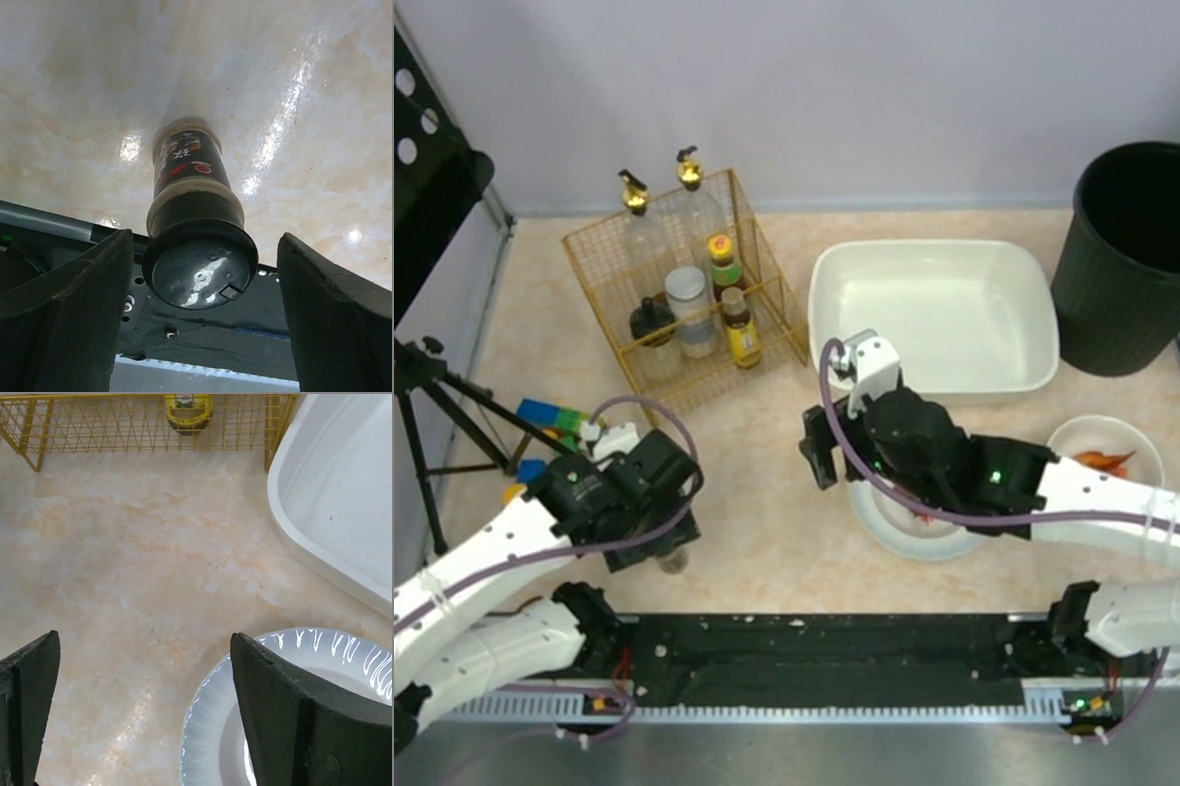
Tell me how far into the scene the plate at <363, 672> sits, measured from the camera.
277 mm

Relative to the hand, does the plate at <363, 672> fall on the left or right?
Right

